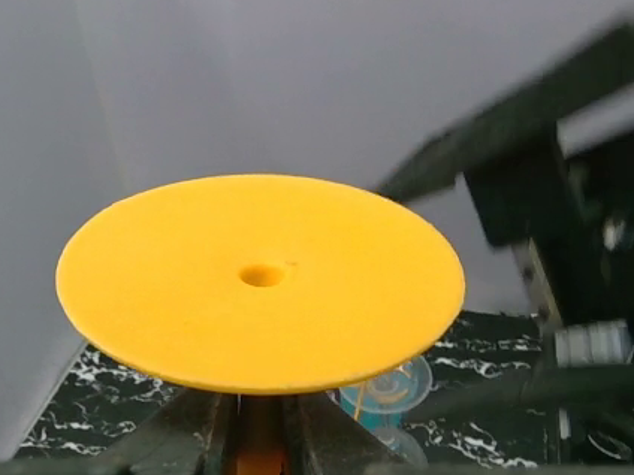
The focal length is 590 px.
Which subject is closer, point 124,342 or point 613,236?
point 124,342

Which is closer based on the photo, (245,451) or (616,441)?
(245,451)

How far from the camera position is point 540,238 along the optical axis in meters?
0.254

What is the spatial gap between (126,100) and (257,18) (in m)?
0.277

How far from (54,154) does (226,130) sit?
0.260m

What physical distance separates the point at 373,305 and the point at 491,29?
0.697 meters

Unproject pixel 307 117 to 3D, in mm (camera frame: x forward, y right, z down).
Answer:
(856, -16, -170)

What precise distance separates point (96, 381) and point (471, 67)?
0.689 meters

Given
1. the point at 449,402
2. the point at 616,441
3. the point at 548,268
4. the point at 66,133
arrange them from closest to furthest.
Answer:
the point at 449,402
the point at 548,268
the point at 616,441
the point at 66,133

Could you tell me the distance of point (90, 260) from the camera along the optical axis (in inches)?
4.25

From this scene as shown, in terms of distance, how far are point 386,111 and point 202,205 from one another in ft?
2.367

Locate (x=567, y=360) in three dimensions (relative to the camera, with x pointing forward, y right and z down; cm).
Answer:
(22.9, 9.6, 4.8)

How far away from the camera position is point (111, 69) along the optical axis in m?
0.900

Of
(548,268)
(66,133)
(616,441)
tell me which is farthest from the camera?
(66,133)

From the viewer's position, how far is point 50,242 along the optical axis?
0.867 metres

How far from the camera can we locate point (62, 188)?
88.2 centimetres

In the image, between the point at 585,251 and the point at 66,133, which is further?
the point at 66,133

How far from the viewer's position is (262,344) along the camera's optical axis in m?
0.092

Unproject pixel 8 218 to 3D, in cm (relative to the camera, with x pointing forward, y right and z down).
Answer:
(77.9, -42.6, -2.7)

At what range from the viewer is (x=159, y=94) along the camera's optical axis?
0.901 m

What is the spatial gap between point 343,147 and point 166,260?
30.56 inches

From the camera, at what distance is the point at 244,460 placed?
4.16 inches

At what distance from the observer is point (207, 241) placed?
0.387 ft
